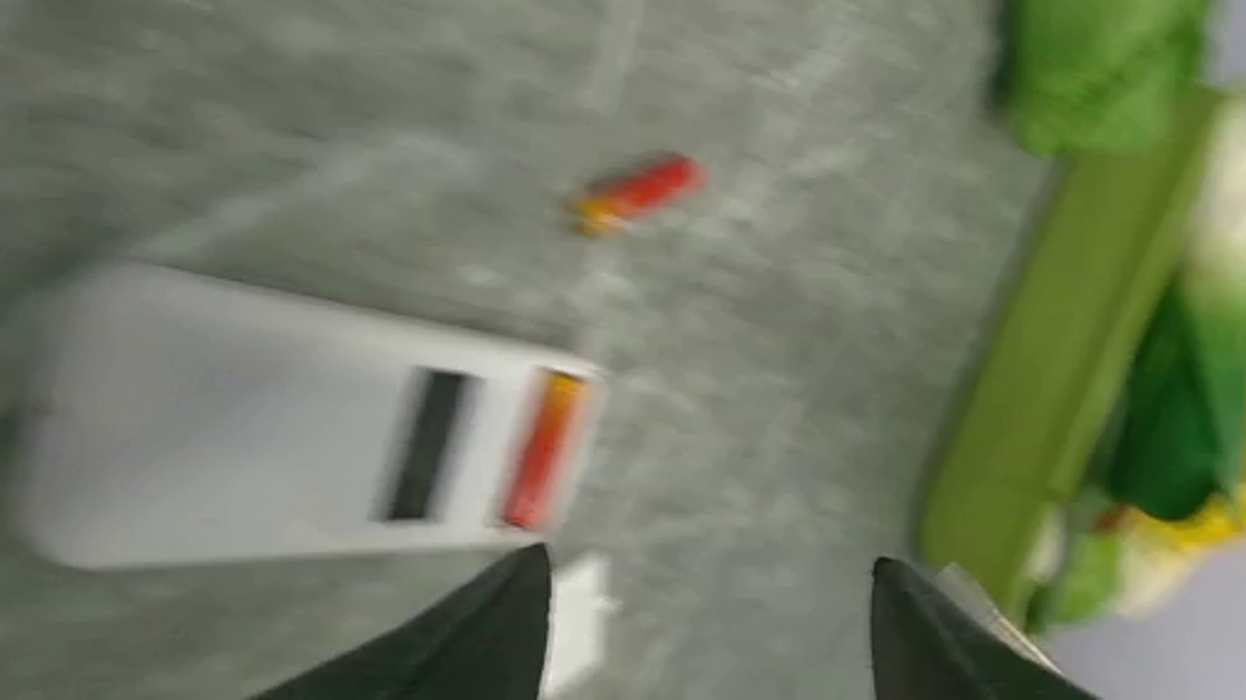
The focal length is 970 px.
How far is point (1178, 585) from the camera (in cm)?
76.7
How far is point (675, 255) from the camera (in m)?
0.295
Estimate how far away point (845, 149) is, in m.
0.355
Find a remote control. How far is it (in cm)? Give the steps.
Location: (259, 449)
Endpoints: (279, 558), (331, 305)
Apparent size = sqrt((331 - 279)^2 + (558 - 305)^2) = 258 px
True size ≈ 5.3 cm
Distance from the camera = focal length * true size / apparent size = 970 * 5.3 / 258 = 19.9 cm
